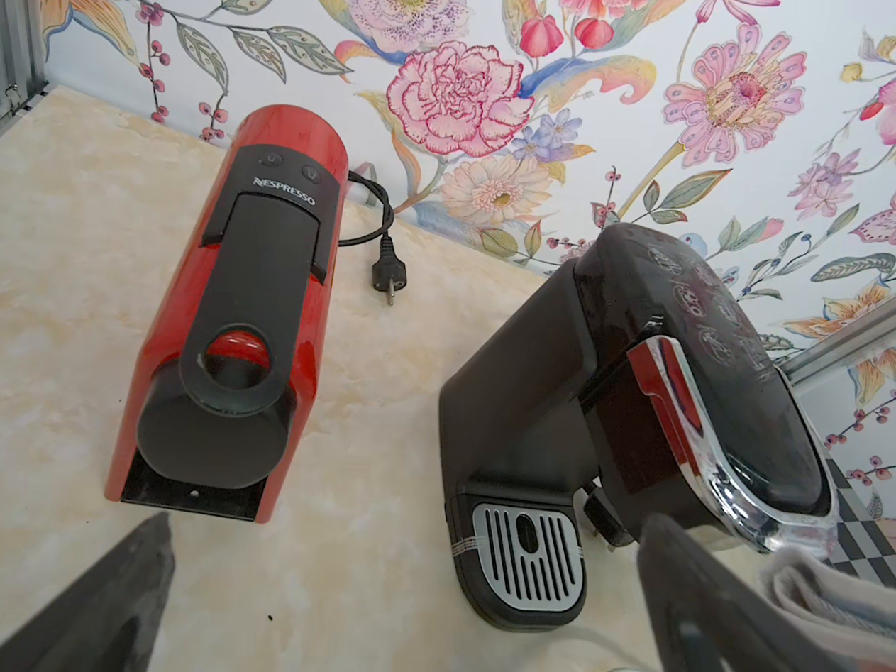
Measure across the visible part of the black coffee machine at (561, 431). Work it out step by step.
Real span ≈ 25.0 cm
Endpoints: (441, 462), (782, 375)
Span in pixels = √((782 − 441)² + (462 − 375)²) = 352 px
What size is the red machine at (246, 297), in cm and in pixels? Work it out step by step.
Real span ≈ 26.0 cm
Endpoints: (191, 510), (296, 107)
Span in pixels = √((296 − 191)² + (510 − 107)²) = 416 px
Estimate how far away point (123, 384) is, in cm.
35.1
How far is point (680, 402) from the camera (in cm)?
24.1
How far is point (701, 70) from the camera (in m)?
0.51
